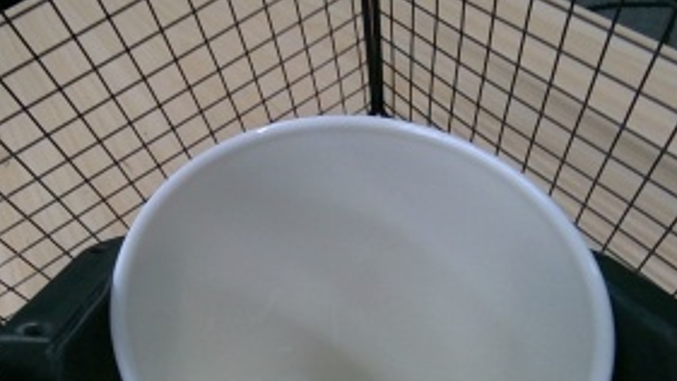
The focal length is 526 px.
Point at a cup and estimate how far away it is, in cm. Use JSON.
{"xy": [362, 324], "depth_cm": 10.9}
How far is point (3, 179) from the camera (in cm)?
30.4
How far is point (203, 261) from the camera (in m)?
0.09
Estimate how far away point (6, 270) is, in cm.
26.4
